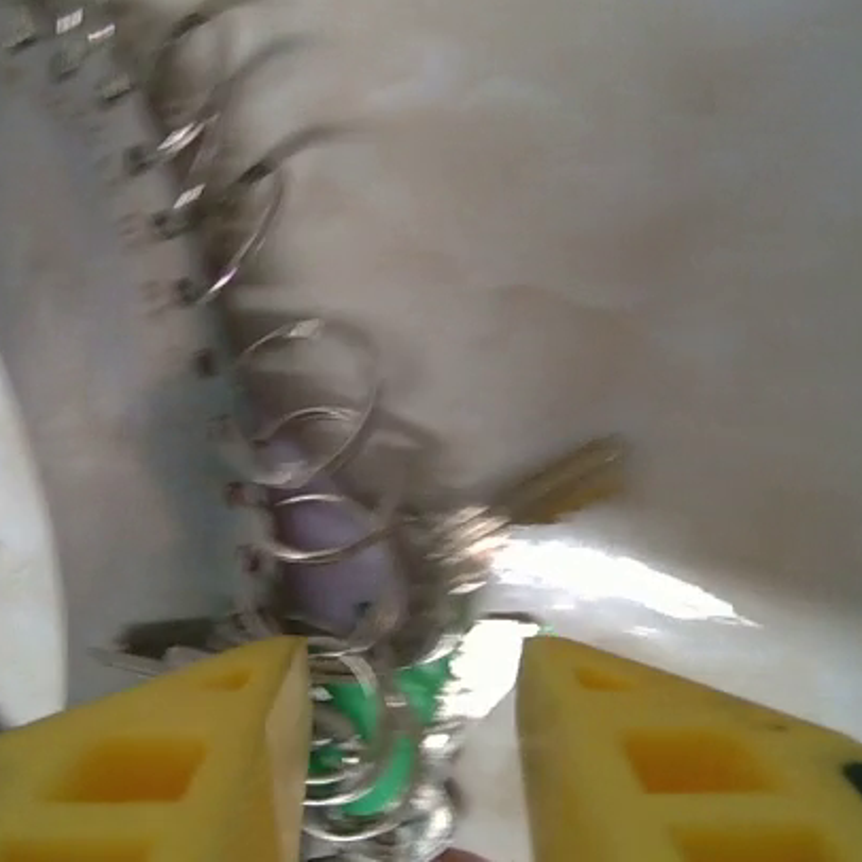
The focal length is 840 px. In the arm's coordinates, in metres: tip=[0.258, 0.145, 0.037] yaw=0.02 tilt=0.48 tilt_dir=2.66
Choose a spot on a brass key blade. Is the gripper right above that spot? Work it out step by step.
Brass key blade: pixel (570, 474)
Spot straight below the gripper: (497, 569)
Offset right in the picture ≈ 0.010 m
Offset up in the picture ≈ 0.016 m
Picture right, in the arm's axes = (cos(yaw), sin(yaw)) = (cos(0.02), sin(0.02)) = (1.000, 0.020)
Picture up, in the arm's axes = (-sin(yaw), cos(yaw)) = (-0.020, 1.000)
Move = offset right · picture right + offset up · picture up = 0.010 · (1.000, 0.020) + 0.016 · (-0.020, 1.000) = (0.010, 0.016) m
Target = tip + move = (0.258, 0.145) + (0.010, 0.016) = (0.268, 0.161) m
Distance to move = √(0.010² + 0.016²) = 0.019 m
Lined up (within 0.02 m)? 0.019 < 0.02, so yes
